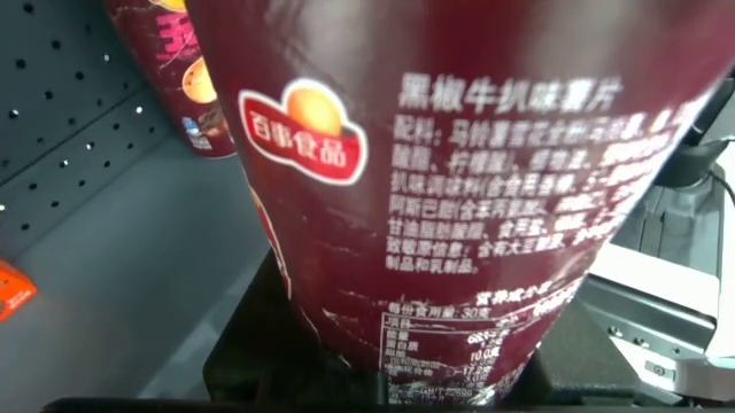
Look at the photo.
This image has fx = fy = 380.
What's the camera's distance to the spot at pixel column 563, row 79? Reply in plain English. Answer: The photo places the spot at pixel column 563, row 79 at a depth of 33 mm.
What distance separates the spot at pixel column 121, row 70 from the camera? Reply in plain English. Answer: Along the camera's viewing axis, the spot at pixel column 121, row 70 is 300 mm out.
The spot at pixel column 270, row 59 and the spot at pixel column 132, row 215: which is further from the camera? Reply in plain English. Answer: Between the spot at pixel column 270, row 59 and the spot at pixel column 132, row 215, the more distant from the lens is the spot at pixel column 132, row 215.
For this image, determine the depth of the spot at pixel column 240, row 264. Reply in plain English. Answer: In this image, the depth of the spot at pixel column 240, row 264 is roughly 295 mm.
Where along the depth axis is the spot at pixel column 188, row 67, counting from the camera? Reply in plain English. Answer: The z-distance from the camera to the spot at pixel column 188, row 67 is 272 mm.
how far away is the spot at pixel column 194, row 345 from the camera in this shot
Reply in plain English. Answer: The z-distance from the camera to the spot at pixel column 194, row 345 is 258 mm.
